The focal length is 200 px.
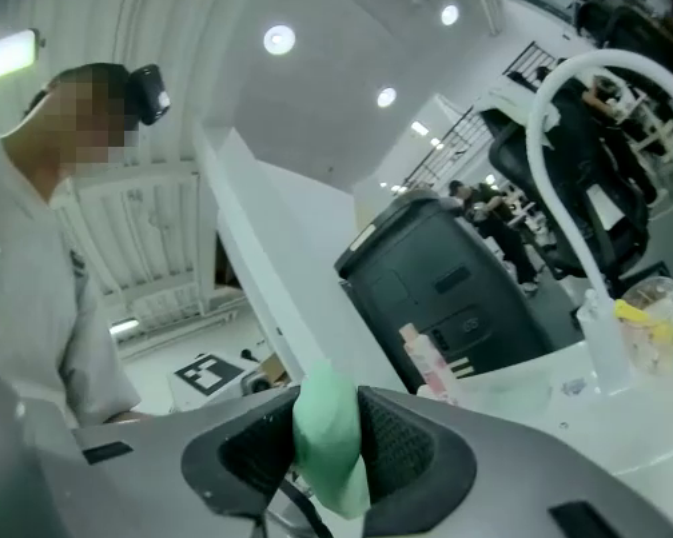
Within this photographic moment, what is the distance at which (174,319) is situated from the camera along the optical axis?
312.1 centimetres

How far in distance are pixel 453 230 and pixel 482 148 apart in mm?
5515

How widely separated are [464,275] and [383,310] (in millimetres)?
332

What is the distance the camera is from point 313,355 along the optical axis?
679 mm

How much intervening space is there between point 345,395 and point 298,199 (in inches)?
117.37

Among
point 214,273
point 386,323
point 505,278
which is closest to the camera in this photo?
point 505,278

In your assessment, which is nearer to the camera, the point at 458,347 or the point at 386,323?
the point at 458,347

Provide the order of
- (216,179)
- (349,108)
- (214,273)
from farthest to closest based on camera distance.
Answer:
(349,108) → (214,273) → (216,179)

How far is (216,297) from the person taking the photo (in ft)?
10.79

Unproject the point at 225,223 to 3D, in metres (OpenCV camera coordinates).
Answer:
(-1.068, -0.456, 1.799)

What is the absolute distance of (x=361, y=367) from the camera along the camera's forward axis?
67.1cm

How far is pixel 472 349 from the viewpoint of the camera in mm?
573

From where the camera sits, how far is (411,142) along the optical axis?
17.120 ft

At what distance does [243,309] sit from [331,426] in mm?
4355

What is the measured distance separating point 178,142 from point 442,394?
2203 mm

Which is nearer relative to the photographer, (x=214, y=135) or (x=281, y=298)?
(x=281, y=298)

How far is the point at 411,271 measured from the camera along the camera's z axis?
693 mm

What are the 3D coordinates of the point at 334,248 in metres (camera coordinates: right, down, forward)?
(-0.025, -0.255, 2.559)

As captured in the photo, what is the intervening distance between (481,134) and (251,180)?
19.084 feet

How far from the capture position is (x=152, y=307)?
2.54 meters

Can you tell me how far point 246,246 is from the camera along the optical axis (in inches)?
34.18

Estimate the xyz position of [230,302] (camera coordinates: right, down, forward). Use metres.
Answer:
(-2.122, 0.636, 3.707)

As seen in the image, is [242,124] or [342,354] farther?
[242,124]
